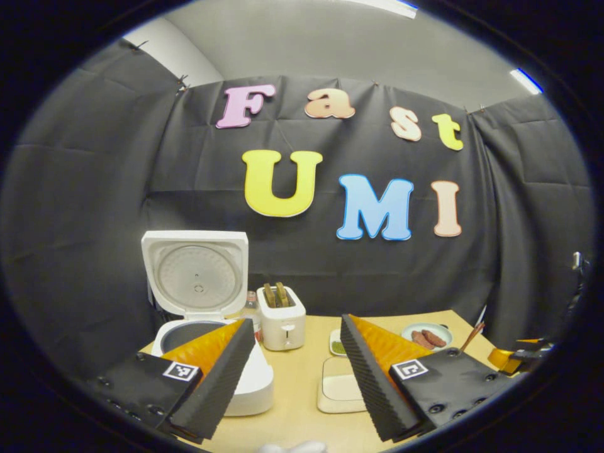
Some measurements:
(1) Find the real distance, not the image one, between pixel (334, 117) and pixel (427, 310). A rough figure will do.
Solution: 125cm
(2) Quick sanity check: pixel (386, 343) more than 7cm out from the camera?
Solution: yes
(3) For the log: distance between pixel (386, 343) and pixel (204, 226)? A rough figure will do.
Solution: 90cm
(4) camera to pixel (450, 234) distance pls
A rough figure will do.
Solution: 83cm
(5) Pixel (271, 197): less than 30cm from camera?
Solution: no
